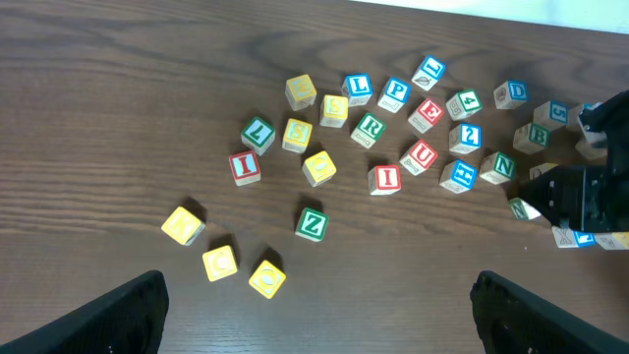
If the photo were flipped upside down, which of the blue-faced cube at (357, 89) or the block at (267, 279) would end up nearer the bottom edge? the blue-faced cube
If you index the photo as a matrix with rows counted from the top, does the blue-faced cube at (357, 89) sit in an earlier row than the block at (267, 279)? yes
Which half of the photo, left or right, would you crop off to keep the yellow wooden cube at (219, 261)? right
